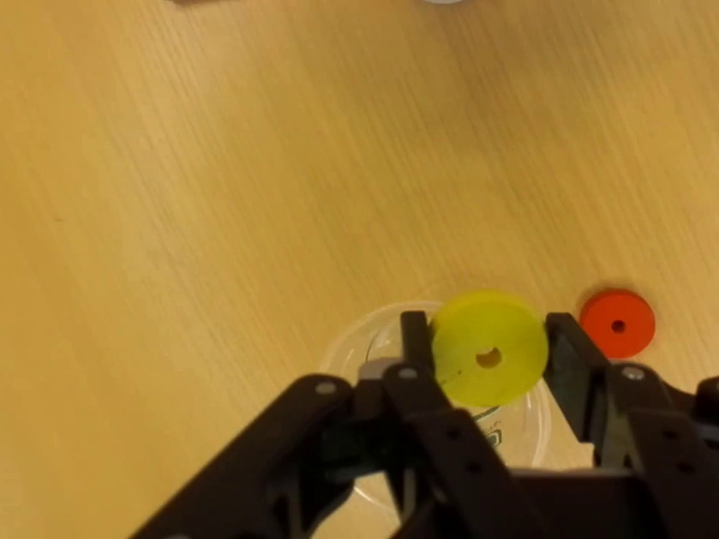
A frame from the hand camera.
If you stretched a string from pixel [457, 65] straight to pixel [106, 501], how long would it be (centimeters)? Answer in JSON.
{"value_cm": 40.1}
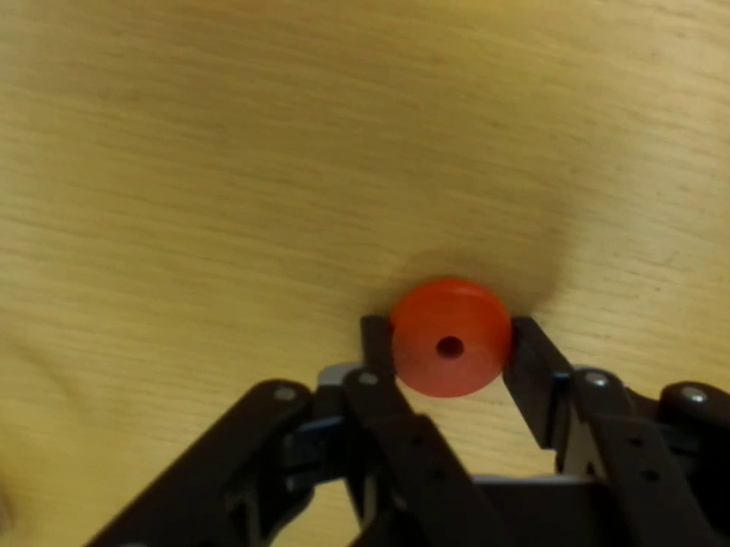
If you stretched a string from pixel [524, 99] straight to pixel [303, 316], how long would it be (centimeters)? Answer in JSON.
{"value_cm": 8.9}
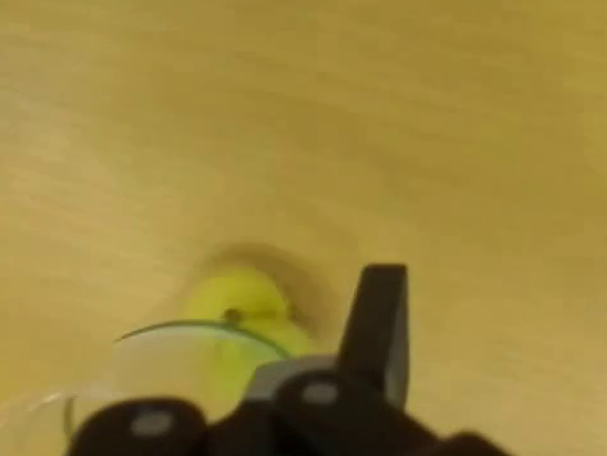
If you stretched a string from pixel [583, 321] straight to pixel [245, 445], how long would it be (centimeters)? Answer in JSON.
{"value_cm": 24.0}
